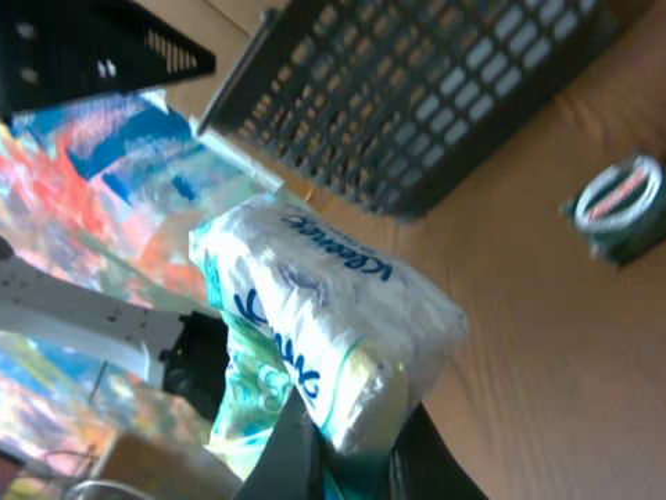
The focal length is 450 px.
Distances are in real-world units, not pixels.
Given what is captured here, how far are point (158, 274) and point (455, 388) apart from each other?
3.192ft

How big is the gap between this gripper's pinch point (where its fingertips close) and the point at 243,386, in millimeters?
23

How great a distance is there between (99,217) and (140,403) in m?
0.697

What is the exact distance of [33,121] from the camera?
95.6cm

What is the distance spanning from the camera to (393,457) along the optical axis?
6.2cm

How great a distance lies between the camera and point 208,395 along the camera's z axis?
0.451 metres

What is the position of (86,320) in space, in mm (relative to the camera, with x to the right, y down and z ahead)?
(-241, 69, 443)

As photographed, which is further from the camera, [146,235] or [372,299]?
[146,235]

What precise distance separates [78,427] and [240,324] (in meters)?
1.796

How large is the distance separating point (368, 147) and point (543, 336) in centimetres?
28.3

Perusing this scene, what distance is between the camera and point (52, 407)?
1.510 metres

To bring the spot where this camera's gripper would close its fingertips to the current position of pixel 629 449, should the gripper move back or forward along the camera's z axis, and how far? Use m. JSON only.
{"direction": "forward", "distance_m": 0.128}

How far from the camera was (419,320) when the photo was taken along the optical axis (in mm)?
68

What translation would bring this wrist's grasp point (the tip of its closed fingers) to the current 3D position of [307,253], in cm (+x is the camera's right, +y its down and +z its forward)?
(-0.6, -3.4, -1.7)

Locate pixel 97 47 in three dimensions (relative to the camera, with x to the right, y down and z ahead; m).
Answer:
(-0.119, -0.102, 0.227)

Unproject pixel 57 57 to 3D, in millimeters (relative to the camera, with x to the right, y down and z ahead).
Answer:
(-139, -97, 227)

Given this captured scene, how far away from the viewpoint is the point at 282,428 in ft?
0.220

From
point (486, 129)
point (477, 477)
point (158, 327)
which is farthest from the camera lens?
point (486, 129)

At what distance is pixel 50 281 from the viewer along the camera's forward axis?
457 millimetres

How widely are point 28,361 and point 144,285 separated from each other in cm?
56.6

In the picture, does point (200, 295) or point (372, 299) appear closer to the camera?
point (372, 299)

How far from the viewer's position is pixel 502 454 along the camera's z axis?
0.921 ft

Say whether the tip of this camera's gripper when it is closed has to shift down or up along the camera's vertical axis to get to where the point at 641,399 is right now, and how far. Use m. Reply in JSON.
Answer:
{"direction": "down", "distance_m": 0.044}

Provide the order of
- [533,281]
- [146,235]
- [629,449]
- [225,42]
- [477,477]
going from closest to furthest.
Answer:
[629,449] → [477,477] → [533,281] → [225,42] → [146,235]

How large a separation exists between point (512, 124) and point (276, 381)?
0.475 m

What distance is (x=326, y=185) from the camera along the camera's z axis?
53.9 cm

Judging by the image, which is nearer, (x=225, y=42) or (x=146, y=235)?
(x=225, y=42)
